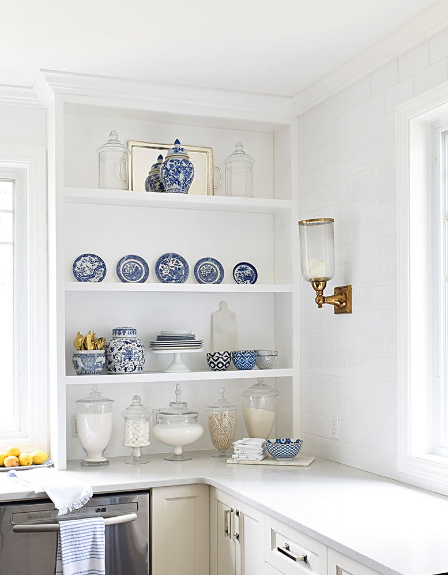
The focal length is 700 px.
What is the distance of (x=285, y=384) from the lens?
3.63 metres

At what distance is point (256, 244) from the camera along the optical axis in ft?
12.5

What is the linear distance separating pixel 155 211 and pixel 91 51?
0.91m

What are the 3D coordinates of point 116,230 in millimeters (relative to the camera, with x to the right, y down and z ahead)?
(-541, -282, 3522)

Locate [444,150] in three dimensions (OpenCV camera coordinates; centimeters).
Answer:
(86, -53, 276)

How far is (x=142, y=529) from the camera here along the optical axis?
285cm

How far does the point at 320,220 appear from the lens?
3108 mm

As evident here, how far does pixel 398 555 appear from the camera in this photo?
6.16 feet

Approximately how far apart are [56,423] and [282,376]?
1.17 metres

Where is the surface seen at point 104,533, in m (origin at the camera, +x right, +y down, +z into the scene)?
(-0.48, 0.99, 2.76)

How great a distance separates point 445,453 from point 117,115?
2.20m

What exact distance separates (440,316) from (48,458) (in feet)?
6.26

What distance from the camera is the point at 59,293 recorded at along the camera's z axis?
3195mm

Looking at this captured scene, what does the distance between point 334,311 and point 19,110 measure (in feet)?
5.88

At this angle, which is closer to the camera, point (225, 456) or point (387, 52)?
point (387, 52)

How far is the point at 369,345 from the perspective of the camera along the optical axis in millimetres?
3005

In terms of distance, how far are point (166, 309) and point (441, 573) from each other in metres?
2.16

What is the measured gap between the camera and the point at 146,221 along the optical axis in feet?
11.8

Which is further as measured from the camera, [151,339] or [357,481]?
[151,339]

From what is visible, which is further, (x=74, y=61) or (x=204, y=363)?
(x=204, y=363)

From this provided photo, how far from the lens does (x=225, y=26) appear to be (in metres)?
2.73
